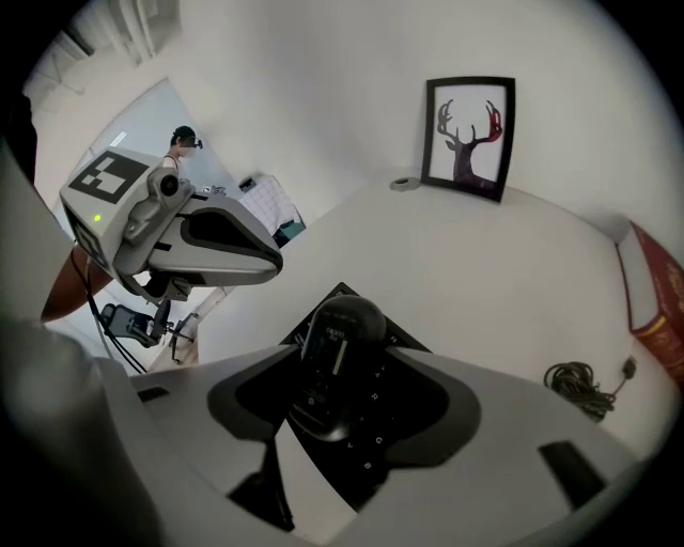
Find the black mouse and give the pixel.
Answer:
(337, 364)

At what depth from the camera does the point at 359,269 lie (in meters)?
0.203

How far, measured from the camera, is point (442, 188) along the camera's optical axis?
0.253m

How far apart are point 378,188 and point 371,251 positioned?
192 mm

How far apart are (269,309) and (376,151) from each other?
1.523 ft

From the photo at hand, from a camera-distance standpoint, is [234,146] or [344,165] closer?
[344,165]

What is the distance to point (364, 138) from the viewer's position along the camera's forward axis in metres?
0.376

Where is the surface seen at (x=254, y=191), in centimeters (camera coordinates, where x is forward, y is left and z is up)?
(121.1, 76.1, 67.4)

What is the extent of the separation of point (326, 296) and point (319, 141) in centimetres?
62.2

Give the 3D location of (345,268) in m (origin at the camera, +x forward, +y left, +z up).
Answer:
(0.211, -0.003, 0.002)

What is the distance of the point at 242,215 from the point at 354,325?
0.138 meters

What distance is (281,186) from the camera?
50.51 inches

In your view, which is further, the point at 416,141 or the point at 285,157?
the point at 285,157

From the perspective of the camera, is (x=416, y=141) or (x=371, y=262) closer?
(x=371, y=262)

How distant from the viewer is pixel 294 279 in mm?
234

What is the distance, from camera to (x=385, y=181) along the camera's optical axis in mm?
343

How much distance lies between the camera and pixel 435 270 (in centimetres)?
16.4

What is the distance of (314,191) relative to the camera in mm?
881
